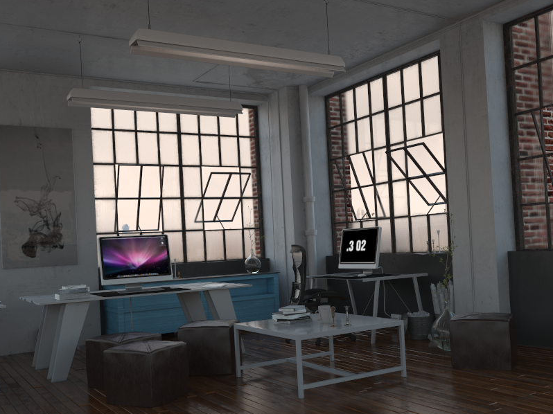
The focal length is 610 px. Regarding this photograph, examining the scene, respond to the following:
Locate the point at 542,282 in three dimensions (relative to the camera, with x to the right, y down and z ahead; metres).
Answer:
(2.47, 0.71, 5.69)

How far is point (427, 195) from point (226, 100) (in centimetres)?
315

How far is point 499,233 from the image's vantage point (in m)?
5.99

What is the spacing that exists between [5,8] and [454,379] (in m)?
4.85

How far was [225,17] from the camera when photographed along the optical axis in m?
5.90

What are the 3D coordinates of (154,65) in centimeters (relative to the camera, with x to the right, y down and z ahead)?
(-143, -165, 726)

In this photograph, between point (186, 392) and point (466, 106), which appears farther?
point (466, 106)

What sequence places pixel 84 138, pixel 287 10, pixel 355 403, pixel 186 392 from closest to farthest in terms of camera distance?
pixel 355 403 → pixel 186 392 → pixel 287 10 → pixel 84 138

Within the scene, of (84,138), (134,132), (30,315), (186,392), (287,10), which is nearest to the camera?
(186,392)

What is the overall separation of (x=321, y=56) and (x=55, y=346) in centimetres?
346

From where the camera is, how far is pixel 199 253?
8548 millimetres

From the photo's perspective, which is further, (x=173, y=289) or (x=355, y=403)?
(x=173, y=289)

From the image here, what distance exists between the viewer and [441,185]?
714cm

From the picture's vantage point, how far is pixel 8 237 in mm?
6985

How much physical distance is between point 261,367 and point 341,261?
2331 millimetres

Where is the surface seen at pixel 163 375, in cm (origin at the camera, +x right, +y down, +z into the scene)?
(-80, 119, 429)

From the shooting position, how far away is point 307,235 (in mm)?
8379

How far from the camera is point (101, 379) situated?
15.8 ft

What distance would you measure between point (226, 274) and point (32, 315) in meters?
2.53

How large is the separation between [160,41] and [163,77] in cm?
332

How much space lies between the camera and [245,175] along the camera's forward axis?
28.5ft

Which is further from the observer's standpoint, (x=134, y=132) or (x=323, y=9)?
(x=134, y=132)

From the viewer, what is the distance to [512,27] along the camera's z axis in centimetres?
617
